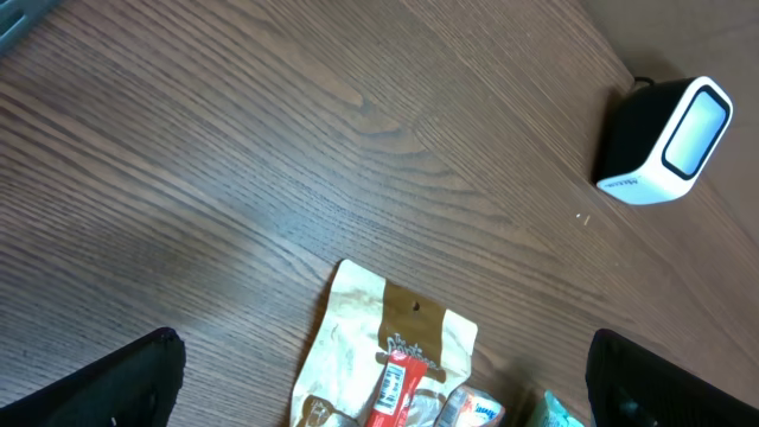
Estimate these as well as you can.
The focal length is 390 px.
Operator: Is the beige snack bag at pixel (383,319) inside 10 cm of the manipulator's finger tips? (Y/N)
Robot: N
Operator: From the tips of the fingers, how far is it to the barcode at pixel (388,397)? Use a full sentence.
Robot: The barcode at pixel (388,397) sits 199 mm from the gripper's fingertips.
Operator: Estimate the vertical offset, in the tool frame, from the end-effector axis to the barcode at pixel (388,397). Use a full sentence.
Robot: The gripper's vertical error to the barcode at pixel (388,397), expressed in its own frame, is 163 mm down.
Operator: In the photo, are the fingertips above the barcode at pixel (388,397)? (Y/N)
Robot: Y.
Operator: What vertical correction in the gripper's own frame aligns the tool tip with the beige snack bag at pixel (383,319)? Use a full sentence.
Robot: For the arm to point straight at the beige snack bag at pixel (383,319), its up/down shift in the gripper's frame is 125 mm down.
